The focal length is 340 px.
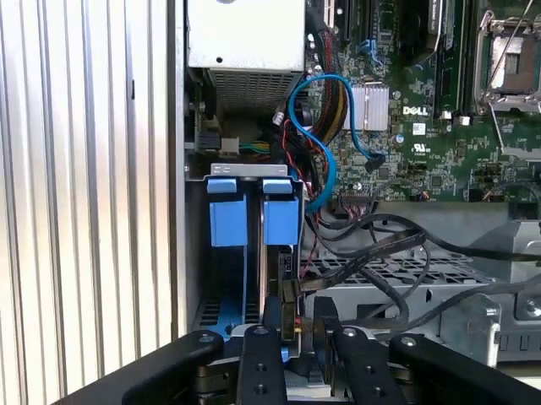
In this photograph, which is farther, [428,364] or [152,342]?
[152,342]

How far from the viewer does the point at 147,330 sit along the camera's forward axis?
36.1 centimetres

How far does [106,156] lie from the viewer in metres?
0.337

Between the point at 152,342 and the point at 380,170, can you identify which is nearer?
the point at 380,170

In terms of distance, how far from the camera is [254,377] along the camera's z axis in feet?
0.281

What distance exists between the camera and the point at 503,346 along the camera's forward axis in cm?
28.2

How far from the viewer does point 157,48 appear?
1.087 feet

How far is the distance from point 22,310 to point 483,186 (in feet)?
1.650

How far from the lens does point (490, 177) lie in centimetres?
35.1

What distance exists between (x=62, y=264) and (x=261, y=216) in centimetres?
26.2

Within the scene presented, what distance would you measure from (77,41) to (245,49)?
24.1cm

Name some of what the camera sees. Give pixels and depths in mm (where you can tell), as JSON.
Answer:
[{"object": "dark cable", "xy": [372, 252]}, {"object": "disk", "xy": [270, 245], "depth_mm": 203}, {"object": "blue cable", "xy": [330, 170]}, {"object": "small black connector", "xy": [290, 296]}, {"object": "perforated grey drive cage", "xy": [406, 278], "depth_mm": 282}]

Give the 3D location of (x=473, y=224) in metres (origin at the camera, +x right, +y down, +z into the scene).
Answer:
(0.225, 0.019, 0.368)

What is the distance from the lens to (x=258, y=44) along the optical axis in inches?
7.00

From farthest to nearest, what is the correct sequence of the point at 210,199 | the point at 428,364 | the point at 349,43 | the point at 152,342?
the point at 152,342
the point at 349,43
the point at 210,199
the point at 428,364

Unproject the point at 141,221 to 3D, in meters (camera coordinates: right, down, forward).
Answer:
(-0.135, 0.016, 0.348)

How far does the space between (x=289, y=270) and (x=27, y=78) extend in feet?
1.046

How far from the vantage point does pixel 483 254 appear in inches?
11.61
